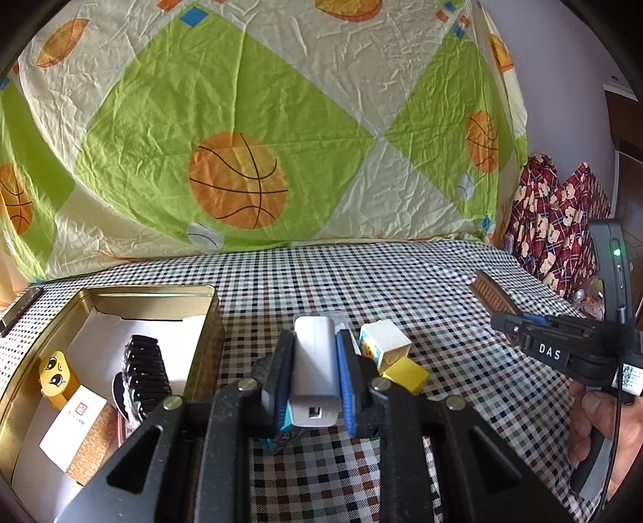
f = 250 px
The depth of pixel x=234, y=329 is 250 millimetres.
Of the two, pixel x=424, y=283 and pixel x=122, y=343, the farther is pixel x=424, y=283.
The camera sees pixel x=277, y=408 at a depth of 73 millimetres.
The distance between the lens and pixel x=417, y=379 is 166 millimetres.
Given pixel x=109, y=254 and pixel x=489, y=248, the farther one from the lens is pixel x=489, y=248.
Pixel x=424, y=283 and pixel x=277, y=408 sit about 336 millimetres from each other.
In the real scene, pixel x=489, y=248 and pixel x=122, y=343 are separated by 666 millimetres, point to point.
